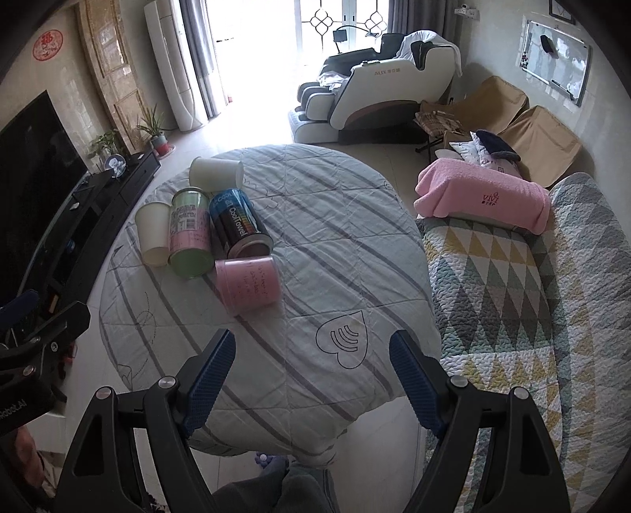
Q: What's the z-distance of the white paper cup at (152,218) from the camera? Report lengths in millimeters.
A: The camera is 314 millimeters from the white paper cup at (152,218).
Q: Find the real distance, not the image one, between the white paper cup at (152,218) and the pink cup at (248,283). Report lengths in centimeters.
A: I get 21 centimeters.
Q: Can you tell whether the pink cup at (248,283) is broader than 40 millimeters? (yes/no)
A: yes
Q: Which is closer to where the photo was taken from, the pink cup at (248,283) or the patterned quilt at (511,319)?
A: It looks like the pink cup is nearer.
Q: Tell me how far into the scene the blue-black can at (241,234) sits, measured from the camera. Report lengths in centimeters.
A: 29 centimeters or so.
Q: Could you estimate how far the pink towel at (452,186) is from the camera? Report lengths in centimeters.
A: Close to 68 centimeters.
